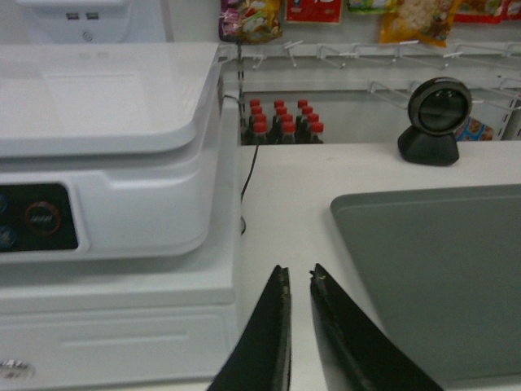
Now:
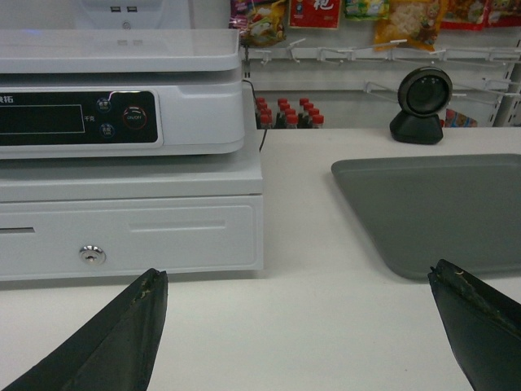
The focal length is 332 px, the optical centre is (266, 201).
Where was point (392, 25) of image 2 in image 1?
[400, 19]
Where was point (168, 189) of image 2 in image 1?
[104, 301]
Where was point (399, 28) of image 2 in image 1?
[407, 22]
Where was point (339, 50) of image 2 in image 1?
[340, 49]
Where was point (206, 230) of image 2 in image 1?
[161, 342]
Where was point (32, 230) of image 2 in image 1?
out of view
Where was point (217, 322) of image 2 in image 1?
out of view
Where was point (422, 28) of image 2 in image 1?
[433, 22]
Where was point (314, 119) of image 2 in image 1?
[313, 127]
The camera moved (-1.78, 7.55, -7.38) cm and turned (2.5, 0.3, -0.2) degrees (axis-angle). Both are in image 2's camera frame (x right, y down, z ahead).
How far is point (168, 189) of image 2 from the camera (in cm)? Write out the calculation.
In image 1: (104, 301)
Lens distortion: small
Without the rotation = (104, 301) rotated by (-2.5, -0.3, 0.2) degrees = (99, 317)
Parallax in y = 317 - 189 = 128 px
Pixels from centre = 317 - 201 = 116 px
Depth = (focal length * move down - pixels from centre * move ahead) / parallax = (332 * 7.55 - 116 * (-7.38)) / 128 = (2506.6 - (-856.08)) / 128 = 3362.68 / 128 = 26.3 cm
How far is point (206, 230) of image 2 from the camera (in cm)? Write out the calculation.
In image 1: (161, 342)
Lens distortion: small
Without the rotation = (161, 342) rotated by (-2.5, -0.3, 0.2) degrees = (156, 359)
Parallax in y = 359 - 230 = 129 px
Pixels from centre = 359 - 201 = 158 px
Depth = (focal length * move down - pixels from centre * move ahead) / parallax = (332 * 7.55 - 158 * (-7.38)) / 129 = (2506.6 - (-1166.04)) / 129 = 3672.64 / 129 = 28.5 cm
